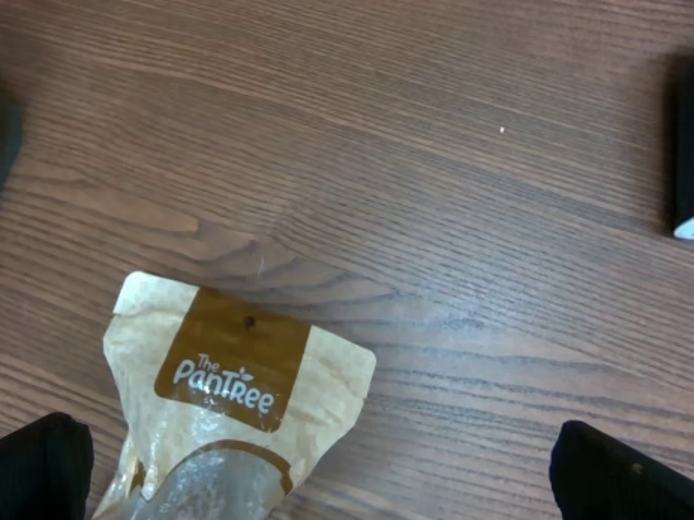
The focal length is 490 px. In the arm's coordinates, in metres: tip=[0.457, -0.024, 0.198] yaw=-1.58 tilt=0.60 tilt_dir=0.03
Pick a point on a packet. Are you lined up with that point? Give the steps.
Packet: at (243, 382)
Going straight down, the gripper lands at: (322, 378)
Gap right in the image ≈ -0.041 m
Gap up in the image ≈ -0.001 m
Image right, in the arm's axes = (cos(yaw), sin(yaw)) = (cos(-1.58), sin(-1.58)) = (-0.009, -1.000)
Image up, in the arm's axes = (-sin(yaw), cos(yaw)) = (1.000, -0.009)
Move = gap right × image right + gap up × image up = -0.041 × (-0.009, -1.000) + (-0.001) × (1.000, -0.009) = (-0.001, 0.041) m
New position = tip + move = (0.457, -0.024) + (-0.001, 0.041) = (0.456, 0.017) m
Length of the move = √((-0.001)² + 0.041²) = 0.041 m
Lined up (within 0.02 m)? 0.041 ≥ 0.02, so no
